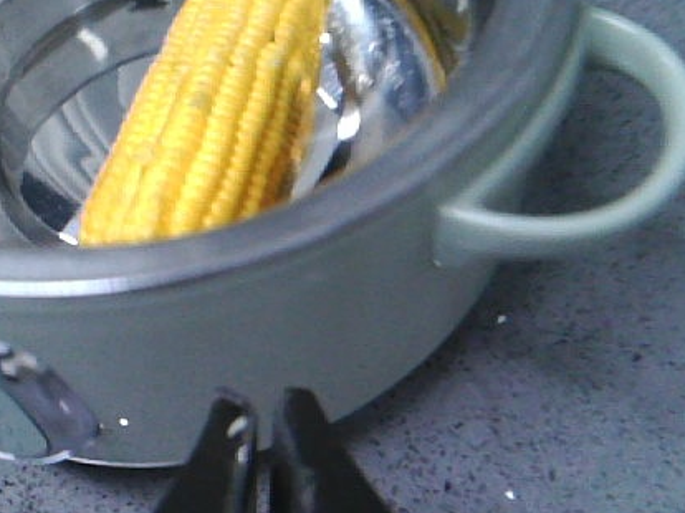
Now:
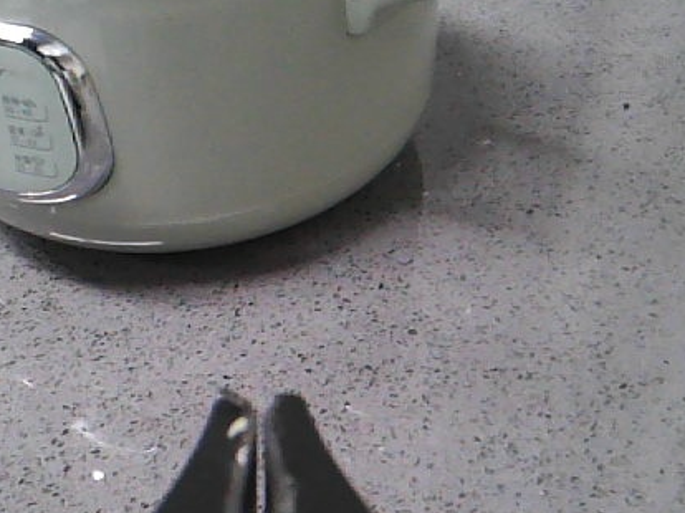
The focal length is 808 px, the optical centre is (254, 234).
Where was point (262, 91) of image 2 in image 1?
[305, 353]
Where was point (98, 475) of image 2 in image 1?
out of view
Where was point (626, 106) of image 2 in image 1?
out of view
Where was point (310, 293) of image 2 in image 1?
hidden
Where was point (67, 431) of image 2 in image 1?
out of view
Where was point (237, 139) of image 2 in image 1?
[269, 393]
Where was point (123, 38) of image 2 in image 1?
[101, 347]
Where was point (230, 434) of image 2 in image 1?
on the gripper
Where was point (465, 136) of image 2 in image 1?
hidden
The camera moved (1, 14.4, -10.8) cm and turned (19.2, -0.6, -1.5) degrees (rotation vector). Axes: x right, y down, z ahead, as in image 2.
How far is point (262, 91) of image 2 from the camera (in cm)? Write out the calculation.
Same point in image 1: (305, 353)
Lens distortion: small
Corrected for the turn = (305, 353) rotated by (-19.2, 0.6, 1.5) degrees = (313, 658)
Disparity in y = 658 - 91 = 567 px
Pixels from centre = 658 - 234 = 424 px
Depth = (focal length · move down - pixels from centre · move ahead) / disparity = (808 · 14.4 - 424 · (-10.8)) / 567 = (11635.2 - (-4579.2)) / 567 = 16214.4 / 567 = 28.6 cm
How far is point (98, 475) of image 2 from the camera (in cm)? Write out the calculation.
Same point in image 1: out of view, so can't triangulate
Depth ≈ 27.2 cm
